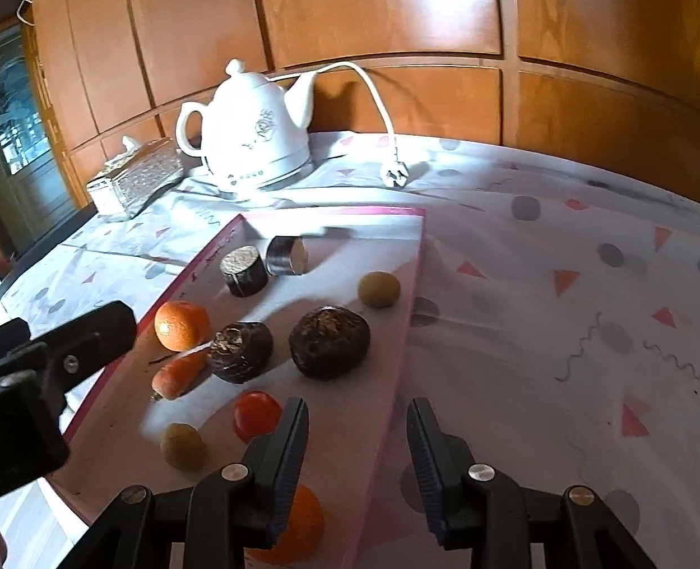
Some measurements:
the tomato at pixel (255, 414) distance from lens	0.157 metres.
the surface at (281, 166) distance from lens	0.447 metres.
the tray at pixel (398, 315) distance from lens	0.229 metres.
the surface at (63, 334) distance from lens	0.074 metres.
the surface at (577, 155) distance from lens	0.384 metres.
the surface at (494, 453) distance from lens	0.149 metres.
